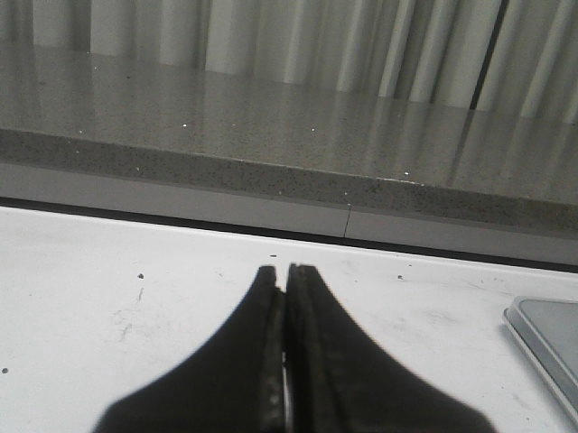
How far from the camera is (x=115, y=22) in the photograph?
1.06 m

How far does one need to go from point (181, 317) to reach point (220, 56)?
83.5cm

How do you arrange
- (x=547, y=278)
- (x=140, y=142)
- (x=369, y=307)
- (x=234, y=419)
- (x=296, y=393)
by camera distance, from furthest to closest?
1. (x=547, y=278)
2. (x=140, y=142)
3. (x=369, y=307)
4. (x=296, y=393)
5. (x=234, y=419)

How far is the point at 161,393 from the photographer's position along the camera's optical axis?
0.06 meters

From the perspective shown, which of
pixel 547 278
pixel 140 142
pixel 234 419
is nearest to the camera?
pixel 234 419

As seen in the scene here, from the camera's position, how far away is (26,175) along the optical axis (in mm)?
516

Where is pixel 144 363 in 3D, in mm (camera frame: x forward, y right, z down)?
(334, -108, 126)

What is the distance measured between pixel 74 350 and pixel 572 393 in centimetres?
37.2

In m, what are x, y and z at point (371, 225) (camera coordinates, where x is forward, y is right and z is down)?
(0.551, 0.102, 0.037)

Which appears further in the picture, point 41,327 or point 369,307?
point 369,307

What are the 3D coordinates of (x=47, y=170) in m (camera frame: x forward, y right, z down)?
(0.515, -0.279, -0.029)

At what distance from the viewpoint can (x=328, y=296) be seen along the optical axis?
98 mm

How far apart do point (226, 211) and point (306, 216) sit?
0.10 meters

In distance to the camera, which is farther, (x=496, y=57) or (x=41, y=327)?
(x=496, y=57)

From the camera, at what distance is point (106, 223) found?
1.701 ft

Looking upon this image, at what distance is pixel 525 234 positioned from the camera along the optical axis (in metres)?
0.55

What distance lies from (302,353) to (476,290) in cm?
47.0

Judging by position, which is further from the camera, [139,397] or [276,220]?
[276,220]

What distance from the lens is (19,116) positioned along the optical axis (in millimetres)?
539

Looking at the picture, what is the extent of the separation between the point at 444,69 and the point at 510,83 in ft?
0.56

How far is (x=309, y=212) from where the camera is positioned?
1.781ft

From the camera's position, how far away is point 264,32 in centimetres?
110.6

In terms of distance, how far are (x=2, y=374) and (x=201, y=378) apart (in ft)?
1.04
